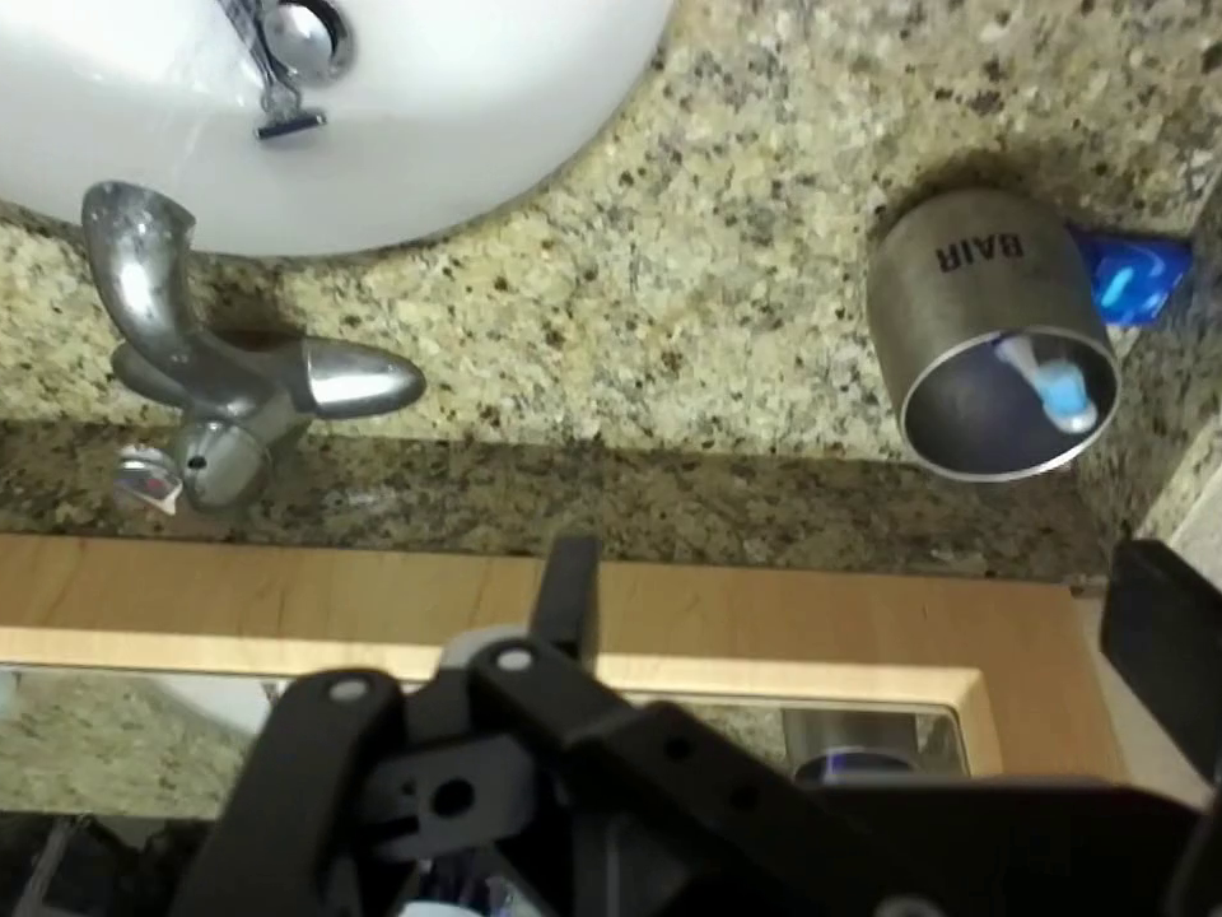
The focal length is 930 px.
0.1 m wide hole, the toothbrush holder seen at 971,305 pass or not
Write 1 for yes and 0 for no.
1

